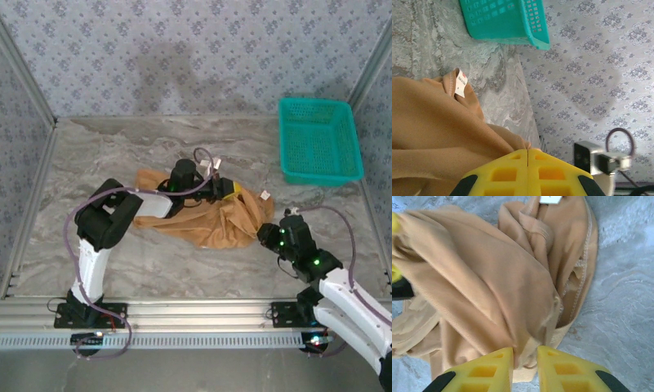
How far away is the shirt at (494, 277) from the hand's fingertips (cm)? Leave out the unit.
5.2
